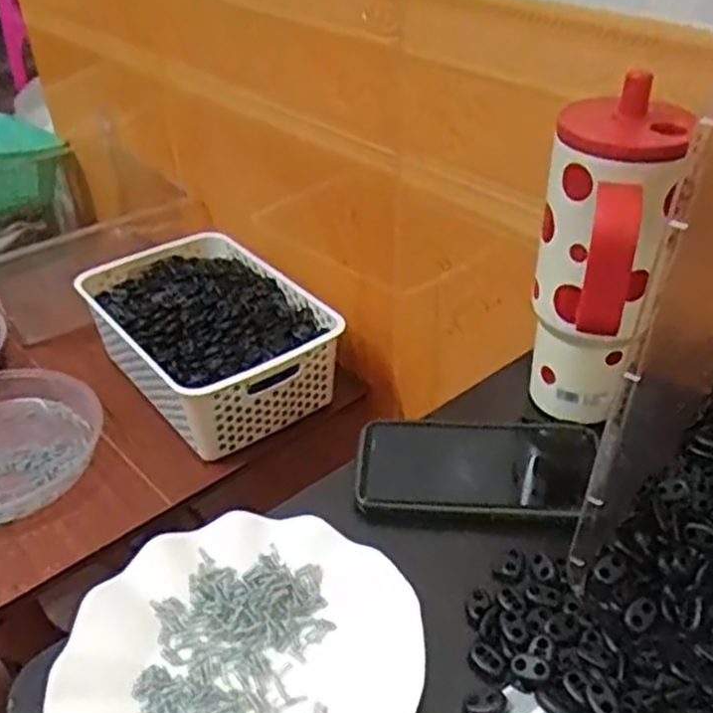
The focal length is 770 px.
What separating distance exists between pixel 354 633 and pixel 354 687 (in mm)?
32

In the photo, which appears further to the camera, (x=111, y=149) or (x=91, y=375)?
(x=111, y=149)

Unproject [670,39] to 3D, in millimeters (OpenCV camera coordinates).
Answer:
(212, -214, 525)

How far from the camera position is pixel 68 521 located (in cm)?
79.1

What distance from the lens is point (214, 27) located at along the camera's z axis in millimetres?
1035

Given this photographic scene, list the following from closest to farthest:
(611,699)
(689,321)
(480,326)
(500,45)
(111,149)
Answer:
(611,699)
(689,321)
(500,45)
(480,326)
(111,149)

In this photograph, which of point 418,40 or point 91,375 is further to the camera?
point 91,375

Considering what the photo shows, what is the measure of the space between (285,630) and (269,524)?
6.9 centimetres

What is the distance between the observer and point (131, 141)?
4.188 ft

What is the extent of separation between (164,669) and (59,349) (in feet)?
2.34

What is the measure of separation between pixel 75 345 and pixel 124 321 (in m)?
0.17

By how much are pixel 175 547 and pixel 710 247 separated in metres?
0.40

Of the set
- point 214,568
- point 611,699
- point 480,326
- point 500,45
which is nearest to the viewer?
point 611,699

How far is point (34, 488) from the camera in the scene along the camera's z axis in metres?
0.81

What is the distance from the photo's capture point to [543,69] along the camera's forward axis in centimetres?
64.5

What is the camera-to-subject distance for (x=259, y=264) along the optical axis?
101.1cm

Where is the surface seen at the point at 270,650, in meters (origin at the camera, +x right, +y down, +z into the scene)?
(-0.047, 0.160, 0.416)

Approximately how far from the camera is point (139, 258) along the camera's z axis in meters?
1.01

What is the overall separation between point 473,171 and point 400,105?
0.09 m

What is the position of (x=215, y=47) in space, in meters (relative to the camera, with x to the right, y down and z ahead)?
(-0.193, -0.421, 1.067)

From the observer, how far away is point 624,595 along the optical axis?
421 mm

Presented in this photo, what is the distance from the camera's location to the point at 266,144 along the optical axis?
3.776 feet
